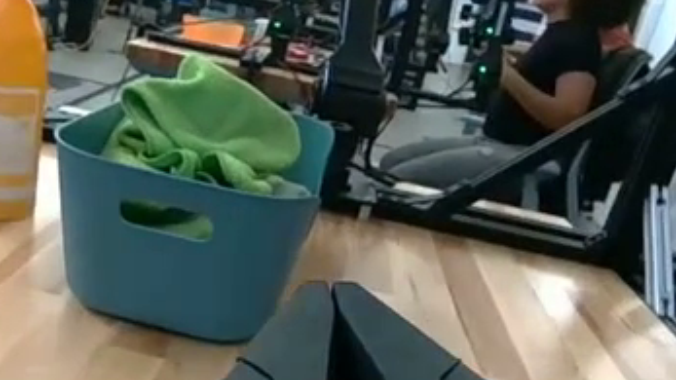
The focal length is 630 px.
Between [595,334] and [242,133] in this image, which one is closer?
[242,133]

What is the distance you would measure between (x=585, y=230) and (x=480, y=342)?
37.2 centimetres

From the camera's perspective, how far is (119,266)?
15.86 inches

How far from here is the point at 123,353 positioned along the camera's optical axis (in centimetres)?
39.8

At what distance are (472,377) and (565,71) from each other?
229.7 cm

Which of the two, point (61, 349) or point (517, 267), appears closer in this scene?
point (61, 349)

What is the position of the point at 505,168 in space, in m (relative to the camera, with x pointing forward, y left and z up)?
(0.764, -0.194, 0.025)

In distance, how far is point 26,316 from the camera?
0.41 meters

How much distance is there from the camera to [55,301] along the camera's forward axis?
434 millimetres

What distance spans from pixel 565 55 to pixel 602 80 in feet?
0.49

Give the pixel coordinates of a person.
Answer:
(567, 24)

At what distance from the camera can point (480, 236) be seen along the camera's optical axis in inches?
30.91

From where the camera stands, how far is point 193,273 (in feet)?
1.31

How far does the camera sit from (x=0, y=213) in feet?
1.71

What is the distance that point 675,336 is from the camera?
646 millimetres

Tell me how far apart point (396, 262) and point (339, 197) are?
134mm

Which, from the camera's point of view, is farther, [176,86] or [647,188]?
[647,188]

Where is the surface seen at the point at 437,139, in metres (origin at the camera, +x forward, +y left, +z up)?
(2.550, -0.385, 0.199)
